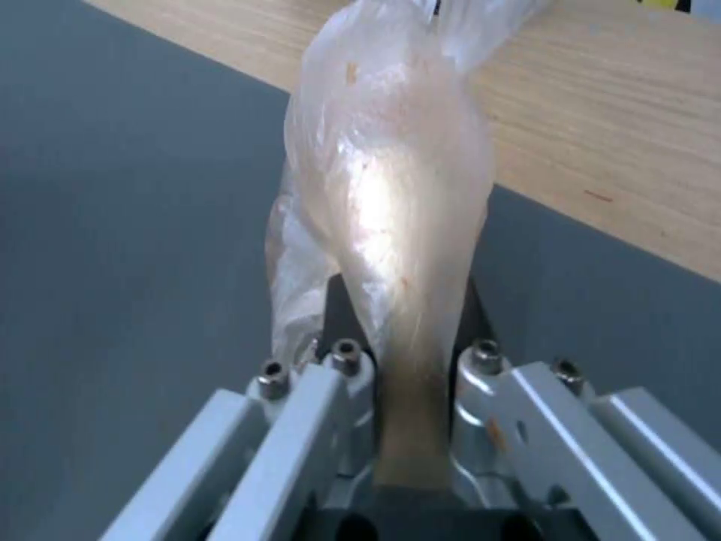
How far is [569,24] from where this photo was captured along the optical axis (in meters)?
0.266

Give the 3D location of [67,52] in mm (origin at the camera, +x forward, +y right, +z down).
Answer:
(227, -185, -103)

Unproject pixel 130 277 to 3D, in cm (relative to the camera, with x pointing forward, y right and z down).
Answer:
(13.8, -8.8, 0.2)

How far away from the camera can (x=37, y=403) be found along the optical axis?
113 mm

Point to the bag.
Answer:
[382,188]

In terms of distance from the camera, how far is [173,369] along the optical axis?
119 mm

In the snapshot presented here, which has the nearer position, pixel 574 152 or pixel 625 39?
pixel 574 152

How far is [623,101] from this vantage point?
0.210 m

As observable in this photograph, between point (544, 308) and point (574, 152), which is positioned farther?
point (574, 152)

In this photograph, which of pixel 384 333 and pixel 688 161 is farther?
pixel 688 161

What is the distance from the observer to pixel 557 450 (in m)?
0.064

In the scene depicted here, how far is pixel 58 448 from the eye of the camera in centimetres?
10.6

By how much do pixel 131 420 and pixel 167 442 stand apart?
1.3 centimetres

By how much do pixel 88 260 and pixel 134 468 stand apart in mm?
73

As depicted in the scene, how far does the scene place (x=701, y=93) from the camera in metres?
0.217

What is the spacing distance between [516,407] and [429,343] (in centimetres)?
2.6

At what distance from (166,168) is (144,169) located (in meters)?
0.010

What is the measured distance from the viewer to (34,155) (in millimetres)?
174
